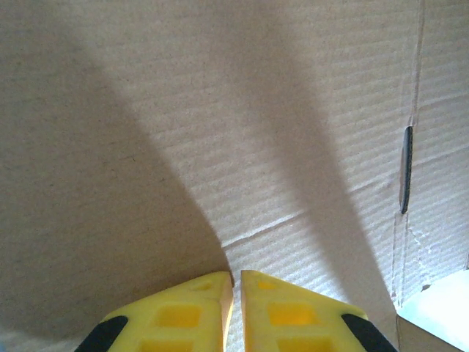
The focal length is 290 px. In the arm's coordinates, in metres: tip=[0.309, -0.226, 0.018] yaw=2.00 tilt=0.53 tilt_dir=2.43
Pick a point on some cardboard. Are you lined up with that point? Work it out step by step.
Cardboard: pixel (186, 139)
Where the gripper would land: (232, 285)
Offset right in the picture ≈ -0.015 m
Offset up in the picture ≈ 0.047 m
Picture right, in the arm's axes = (cos(yaw), sin(yaw)) = (cos(2.00), sin(2.00)) = (-0.416, 0.909)
Picture up, in the arm's axes = (-sin(yaw), cos(yaw)) = (-0.909, -0.416)
Move = offset right × picture right + offset up × picture up = -0.015 × (-0.416, 0.909) + 0.047 × (-0.909, -0.416) = (-0.036, -0.033) m
Target = tip + move = (0.309, -0.226) + (-0.036, -0.033) = (0.273, -0.259) m
Distance to move = √((-0.036)² + (-0.033)²) = 0.049 m
Lined up (within 0.02 m)? 0.049 ≥ 0.02, so no
